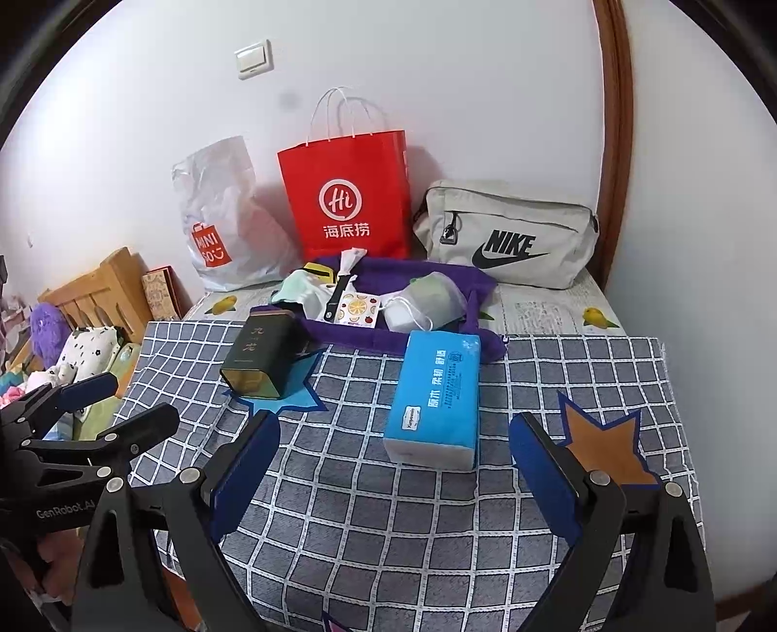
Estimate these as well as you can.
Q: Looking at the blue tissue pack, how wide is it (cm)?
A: Best guess: 8.6 cm.
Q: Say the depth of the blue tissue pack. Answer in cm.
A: Looks like 27.6 cm.
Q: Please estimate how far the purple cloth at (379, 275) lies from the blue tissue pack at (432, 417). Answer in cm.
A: roughly 36.5 cm
